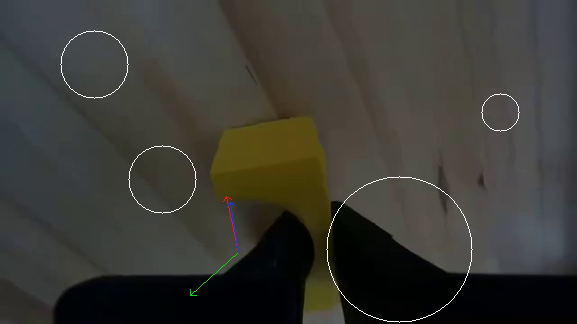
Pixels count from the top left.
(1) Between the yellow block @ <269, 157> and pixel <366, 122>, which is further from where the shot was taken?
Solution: Pixel <366, 122>.
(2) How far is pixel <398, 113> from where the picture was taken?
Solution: Approx. 10.1 centimeters.
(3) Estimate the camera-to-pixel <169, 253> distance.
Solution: Approx. 10.6 centimeters.
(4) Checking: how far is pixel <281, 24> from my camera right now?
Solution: Approx. 8.2 centimeters.
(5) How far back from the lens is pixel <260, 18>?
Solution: Approx. 8.0 centimeters.
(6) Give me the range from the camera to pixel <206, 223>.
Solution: Approx. 10.4 centimeters.
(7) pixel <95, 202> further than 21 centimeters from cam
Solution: No.
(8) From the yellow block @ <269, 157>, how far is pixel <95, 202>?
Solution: Approx. 5.9 centimeters.
